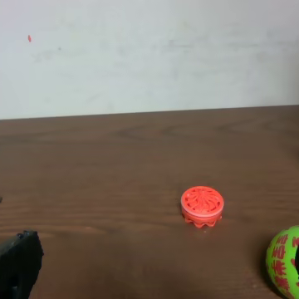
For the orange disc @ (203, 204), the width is 5 cm.
